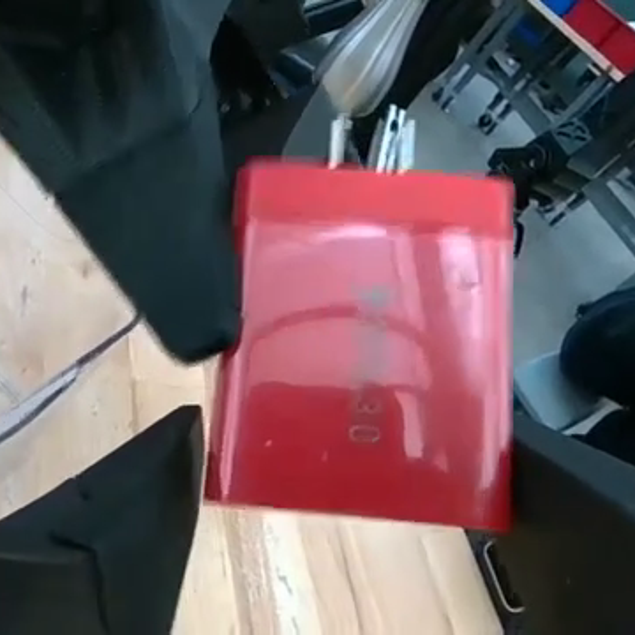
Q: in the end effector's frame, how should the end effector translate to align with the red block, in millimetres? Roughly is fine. 4 millimeters right; 20 millimeters up.
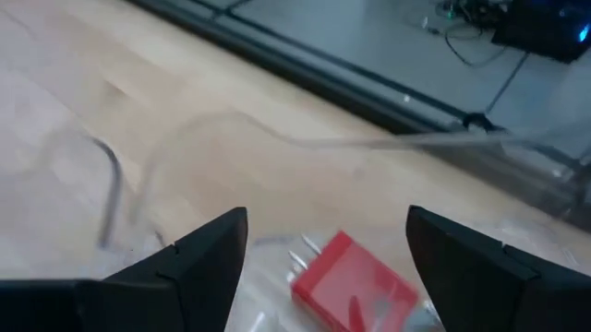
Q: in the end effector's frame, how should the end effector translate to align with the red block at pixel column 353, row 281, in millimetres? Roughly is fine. 20 millimeters right; 58 millimeters down.
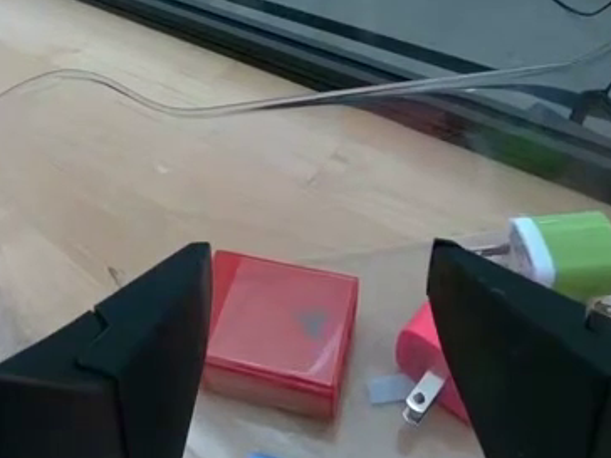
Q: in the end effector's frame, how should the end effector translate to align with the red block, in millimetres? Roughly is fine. 5 millimeters left; 59 millimeters down.
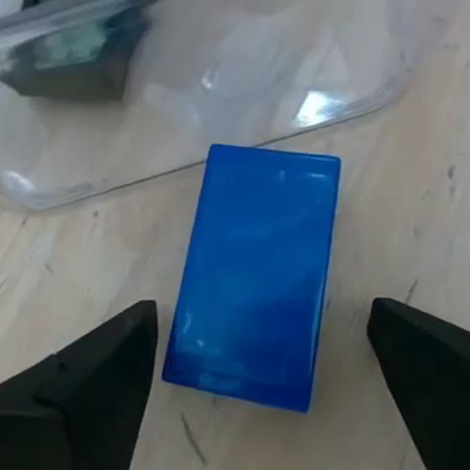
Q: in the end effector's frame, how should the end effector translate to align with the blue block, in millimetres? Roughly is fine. 3 millimeters left; 12 millimeters up.
